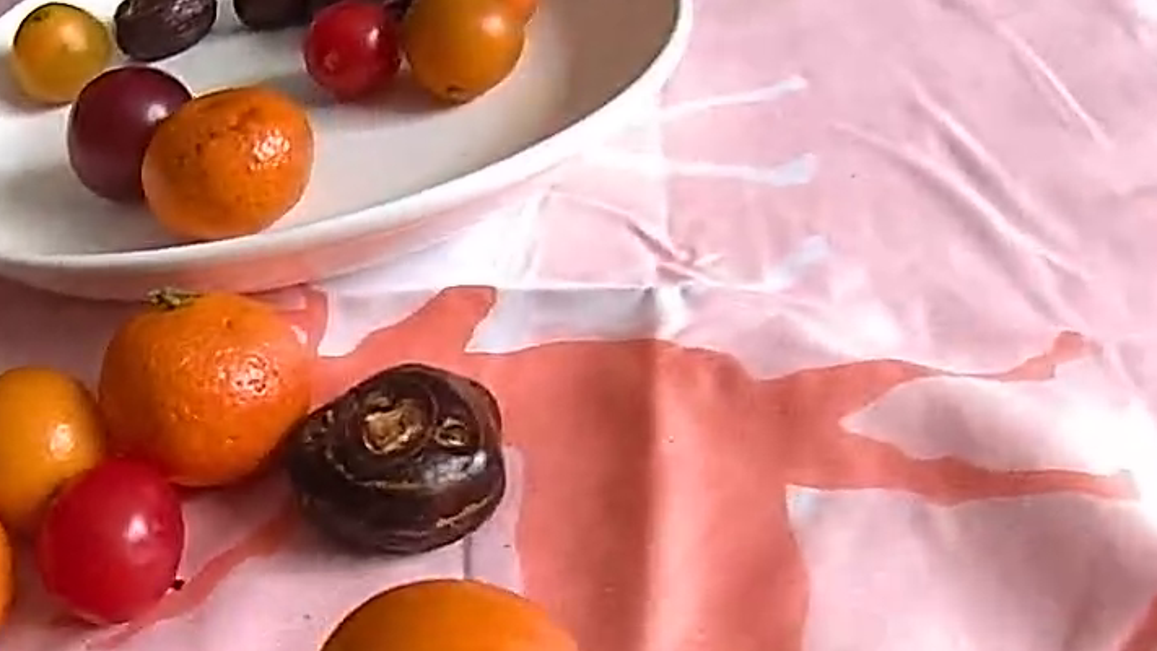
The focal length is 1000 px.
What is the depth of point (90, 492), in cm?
18.5
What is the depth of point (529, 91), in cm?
29.0
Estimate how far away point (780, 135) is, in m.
0.27
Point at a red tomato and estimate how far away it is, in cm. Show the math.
Pixel: (116, 521)
Opposite edges: (109, 459), (109, 622)
Apparent size = 622 - 459 = 163 px
True size ≈ 3.2 cm
Distance from the camera = focal length · true size / apparent size = 1000 · 3.2 / 163 = 19.6 cm
